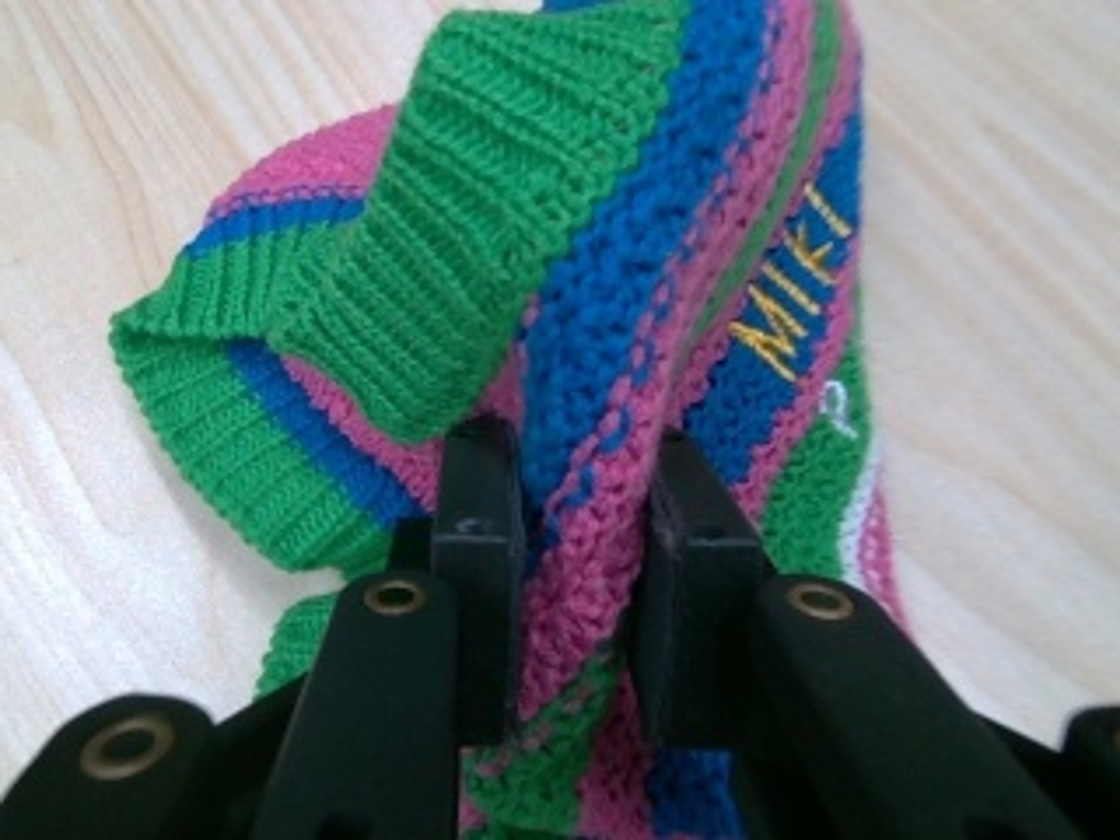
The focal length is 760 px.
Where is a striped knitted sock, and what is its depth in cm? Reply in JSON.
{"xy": [544, 250], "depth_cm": 7.9}
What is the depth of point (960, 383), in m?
0.14
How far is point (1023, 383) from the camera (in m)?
0.14
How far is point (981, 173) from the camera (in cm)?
15.6
